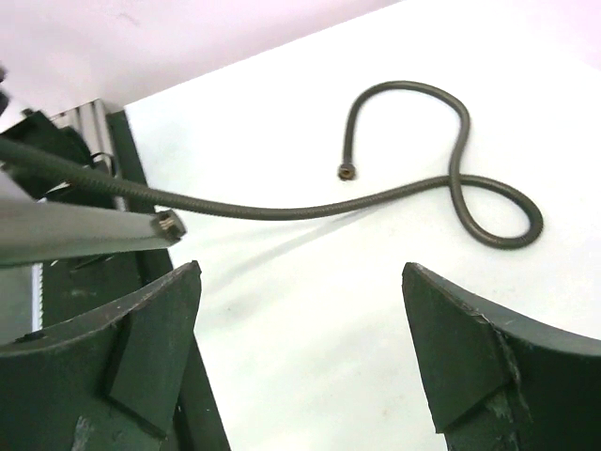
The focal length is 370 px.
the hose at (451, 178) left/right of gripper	Right
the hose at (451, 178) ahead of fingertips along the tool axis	0.254 metres
